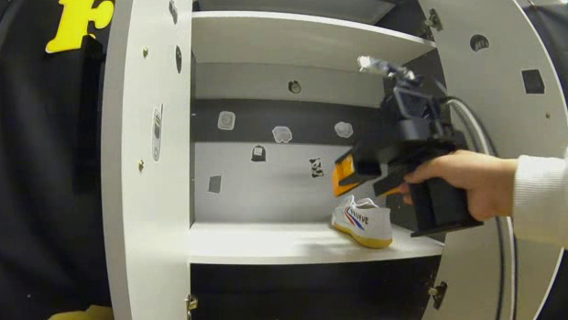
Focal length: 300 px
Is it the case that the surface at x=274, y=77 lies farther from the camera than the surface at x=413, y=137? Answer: Yes.
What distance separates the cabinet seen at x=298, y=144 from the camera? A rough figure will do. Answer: 73 centimetres.
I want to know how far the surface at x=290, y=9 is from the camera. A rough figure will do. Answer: 68 centimetres.
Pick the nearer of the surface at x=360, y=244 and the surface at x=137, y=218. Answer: The surface at x=137, y=218.
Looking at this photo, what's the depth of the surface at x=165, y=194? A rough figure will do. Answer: 26 centimetres.
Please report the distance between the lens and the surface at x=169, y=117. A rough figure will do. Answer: 28 centimetres.
